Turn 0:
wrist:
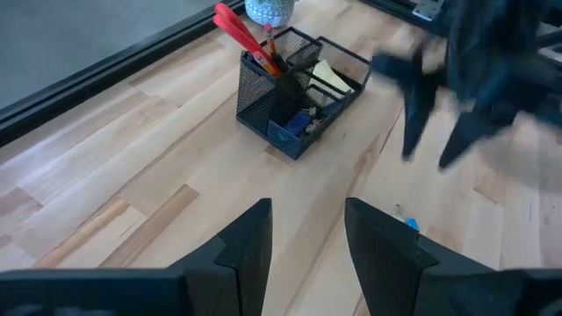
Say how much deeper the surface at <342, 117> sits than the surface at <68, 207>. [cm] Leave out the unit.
10.7

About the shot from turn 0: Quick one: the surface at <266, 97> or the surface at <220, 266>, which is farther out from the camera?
surface at <266, 97>

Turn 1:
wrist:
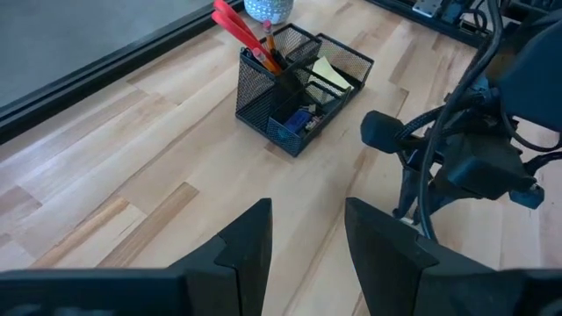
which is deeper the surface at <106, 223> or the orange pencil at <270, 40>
orange pencil at <270, 40>

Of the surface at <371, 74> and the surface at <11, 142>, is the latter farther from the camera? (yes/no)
no

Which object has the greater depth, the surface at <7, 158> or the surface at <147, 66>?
surface at <147, 66>

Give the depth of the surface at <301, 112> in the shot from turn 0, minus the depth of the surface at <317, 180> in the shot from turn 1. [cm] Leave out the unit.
5.4

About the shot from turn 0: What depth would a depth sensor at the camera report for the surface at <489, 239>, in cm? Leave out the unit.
30.6

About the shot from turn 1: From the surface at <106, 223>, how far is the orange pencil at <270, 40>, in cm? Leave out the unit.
26.0

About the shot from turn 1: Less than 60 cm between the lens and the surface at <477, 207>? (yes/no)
yes

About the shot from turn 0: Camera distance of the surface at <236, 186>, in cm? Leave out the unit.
31.7

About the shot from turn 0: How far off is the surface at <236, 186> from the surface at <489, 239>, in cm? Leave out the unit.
28.2

